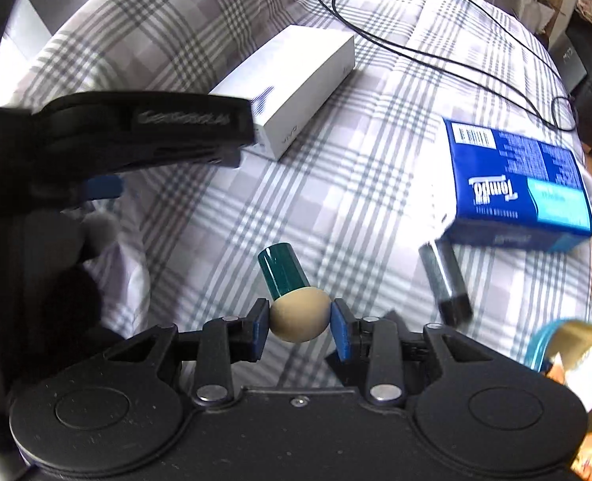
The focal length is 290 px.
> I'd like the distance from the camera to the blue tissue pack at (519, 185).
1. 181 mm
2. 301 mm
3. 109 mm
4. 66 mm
1
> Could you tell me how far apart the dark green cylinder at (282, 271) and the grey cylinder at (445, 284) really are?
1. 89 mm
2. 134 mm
2
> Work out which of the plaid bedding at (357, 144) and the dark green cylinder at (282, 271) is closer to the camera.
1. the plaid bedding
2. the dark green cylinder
2
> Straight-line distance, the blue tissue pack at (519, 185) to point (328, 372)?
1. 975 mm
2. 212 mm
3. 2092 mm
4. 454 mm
2
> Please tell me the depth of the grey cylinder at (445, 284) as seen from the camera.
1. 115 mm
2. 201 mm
2
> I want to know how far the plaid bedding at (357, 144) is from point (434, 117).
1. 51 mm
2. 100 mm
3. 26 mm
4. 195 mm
2
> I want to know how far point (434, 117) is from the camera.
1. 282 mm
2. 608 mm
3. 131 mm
1
